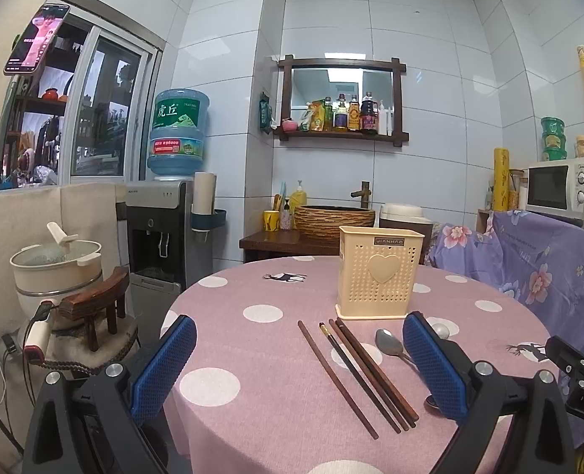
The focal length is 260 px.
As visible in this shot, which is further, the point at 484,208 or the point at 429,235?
the point at 484,208

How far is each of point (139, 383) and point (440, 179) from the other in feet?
5.213

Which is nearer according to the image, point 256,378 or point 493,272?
point 256,378

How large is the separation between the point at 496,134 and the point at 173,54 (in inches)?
78.66

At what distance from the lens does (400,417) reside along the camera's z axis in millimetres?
198

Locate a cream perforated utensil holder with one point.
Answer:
(379, 275)

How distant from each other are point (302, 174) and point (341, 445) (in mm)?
1409

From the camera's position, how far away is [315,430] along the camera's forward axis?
192 millimetres

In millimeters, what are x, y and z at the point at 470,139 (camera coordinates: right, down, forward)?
(1082, -602, 1212)

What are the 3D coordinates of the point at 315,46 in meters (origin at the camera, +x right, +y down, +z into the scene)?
(0.138, -1.218, 1.312)

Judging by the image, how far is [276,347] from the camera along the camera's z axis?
0.337m

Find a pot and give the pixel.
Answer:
(55, 263)

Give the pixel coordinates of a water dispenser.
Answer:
(164,229)

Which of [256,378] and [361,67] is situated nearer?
[256,378]

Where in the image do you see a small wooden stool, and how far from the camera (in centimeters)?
(97, 309), 38.7 centimeters

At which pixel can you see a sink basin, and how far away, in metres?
(332, 218), 1.045 metres

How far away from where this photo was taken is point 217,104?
1.098 m

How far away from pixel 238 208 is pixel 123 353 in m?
0.825

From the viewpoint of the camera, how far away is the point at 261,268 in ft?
2.309

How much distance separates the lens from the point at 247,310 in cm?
44.7

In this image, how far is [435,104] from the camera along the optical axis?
122.7 cm

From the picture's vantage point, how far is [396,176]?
136.0 cm

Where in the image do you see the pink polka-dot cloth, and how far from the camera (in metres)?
(265, 401), 0.232 metres
